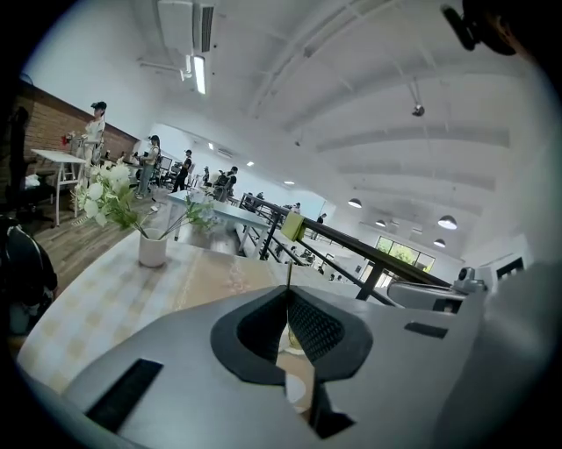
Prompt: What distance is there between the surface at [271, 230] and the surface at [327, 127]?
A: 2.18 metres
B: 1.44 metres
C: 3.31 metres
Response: C

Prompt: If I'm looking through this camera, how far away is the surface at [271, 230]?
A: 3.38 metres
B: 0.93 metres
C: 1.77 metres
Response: C

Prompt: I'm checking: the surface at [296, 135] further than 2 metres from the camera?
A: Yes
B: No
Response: A

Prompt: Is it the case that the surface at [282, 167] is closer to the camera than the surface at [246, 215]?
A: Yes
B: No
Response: B

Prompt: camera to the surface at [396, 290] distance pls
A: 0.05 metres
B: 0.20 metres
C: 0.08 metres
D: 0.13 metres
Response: D

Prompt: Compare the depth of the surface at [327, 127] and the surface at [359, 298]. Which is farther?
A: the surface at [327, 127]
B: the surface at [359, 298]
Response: A

